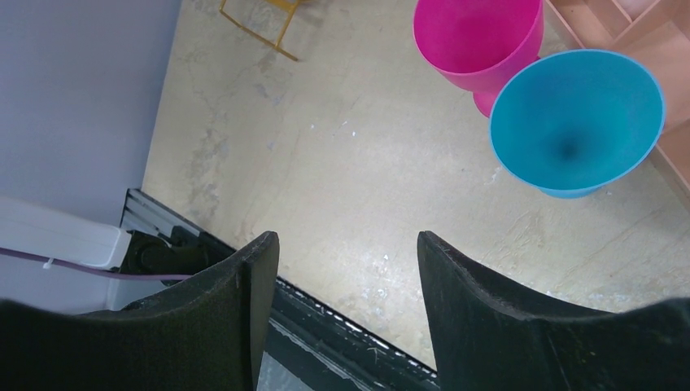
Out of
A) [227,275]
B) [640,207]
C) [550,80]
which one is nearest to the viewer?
[227,275]

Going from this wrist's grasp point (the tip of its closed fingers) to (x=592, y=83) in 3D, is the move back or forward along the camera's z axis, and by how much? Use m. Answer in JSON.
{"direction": "forward", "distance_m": 0.070}

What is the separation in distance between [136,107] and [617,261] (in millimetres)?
823

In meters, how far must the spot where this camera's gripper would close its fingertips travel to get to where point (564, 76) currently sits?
0.180

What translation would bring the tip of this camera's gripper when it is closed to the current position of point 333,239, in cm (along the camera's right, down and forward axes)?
(-2.3, 3.6, 33.1)

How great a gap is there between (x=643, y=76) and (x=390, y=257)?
30.4 centimetres

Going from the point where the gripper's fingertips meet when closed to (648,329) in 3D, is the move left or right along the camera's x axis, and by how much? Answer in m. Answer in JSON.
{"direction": "right", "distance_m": 0.034}

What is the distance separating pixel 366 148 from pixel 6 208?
1.356ft

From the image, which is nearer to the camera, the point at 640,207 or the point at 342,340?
the point at 640,207

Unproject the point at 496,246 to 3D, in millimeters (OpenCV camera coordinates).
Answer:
(153, 47, 371)

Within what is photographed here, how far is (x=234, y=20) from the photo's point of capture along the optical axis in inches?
23.64

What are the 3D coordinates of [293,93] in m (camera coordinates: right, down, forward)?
(-0.087, -0.161, 0.527)

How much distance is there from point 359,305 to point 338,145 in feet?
0.701

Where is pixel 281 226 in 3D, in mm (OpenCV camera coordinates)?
(-104, 37, 529)

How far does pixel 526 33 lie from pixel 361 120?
22.3 centimetres

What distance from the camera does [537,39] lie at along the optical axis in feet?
0.742

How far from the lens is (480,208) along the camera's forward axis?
0.381 meters

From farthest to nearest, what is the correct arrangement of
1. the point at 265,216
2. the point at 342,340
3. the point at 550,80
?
the point at 265,216
the point at 342,340
the point at 550,80

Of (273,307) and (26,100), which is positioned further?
(26,100)

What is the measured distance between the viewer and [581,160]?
28.3 cm

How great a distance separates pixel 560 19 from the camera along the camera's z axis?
30.9cm

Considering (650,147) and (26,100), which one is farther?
(26,100)

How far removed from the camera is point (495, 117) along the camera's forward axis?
0.224 meters

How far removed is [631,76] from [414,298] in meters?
0.301

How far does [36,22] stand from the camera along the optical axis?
1.827 ft

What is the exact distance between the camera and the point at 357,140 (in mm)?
465

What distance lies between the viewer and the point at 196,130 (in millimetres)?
647
